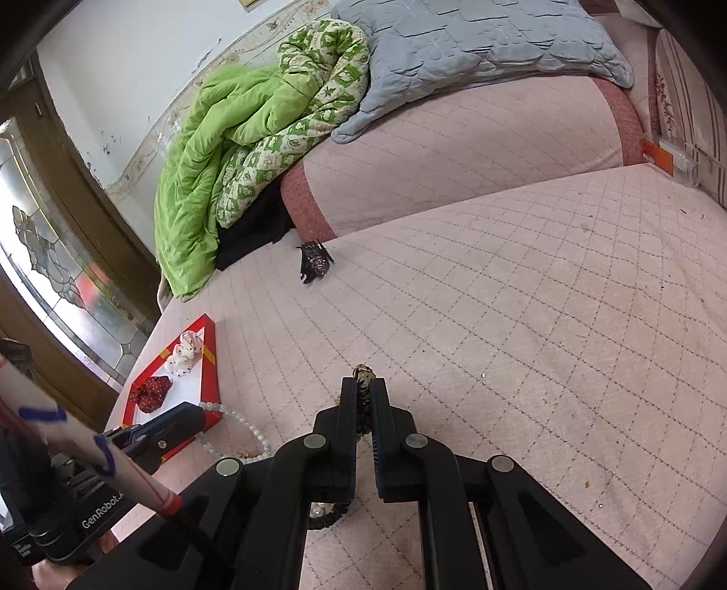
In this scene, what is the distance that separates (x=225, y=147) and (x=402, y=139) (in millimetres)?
466

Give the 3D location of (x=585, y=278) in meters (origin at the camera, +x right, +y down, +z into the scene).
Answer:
(0.229, -0.035, 0.212)

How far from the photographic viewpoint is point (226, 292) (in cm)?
56.2

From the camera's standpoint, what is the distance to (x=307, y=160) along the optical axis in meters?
0.493

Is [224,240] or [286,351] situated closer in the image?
[286,351]

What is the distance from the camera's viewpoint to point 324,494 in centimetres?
6.3

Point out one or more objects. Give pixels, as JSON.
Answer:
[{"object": "leopard-print hair tie", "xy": [363, 400]}, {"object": "glass door", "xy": [49, 253]}]

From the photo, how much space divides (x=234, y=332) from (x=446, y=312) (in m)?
0.349

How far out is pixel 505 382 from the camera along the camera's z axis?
7.76 inches

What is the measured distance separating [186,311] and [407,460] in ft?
2.337

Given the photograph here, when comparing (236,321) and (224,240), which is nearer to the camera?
(236,321)

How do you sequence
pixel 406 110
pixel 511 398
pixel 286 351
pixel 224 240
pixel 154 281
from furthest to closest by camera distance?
pixel 154 281 > pixel 224 240 > pixel 406 110 > pixel 286 351 > pixel 511 398

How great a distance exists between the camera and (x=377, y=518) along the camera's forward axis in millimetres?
165

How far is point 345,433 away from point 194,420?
125mm

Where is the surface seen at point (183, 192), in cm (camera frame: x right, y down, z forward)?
(-46.1, -31.8, 57.7)

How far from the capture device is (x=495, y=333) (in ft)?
0.760

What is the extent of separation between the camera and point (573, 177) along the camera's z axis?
1.090 ft

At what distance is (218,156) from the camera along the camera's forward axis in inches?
22.33
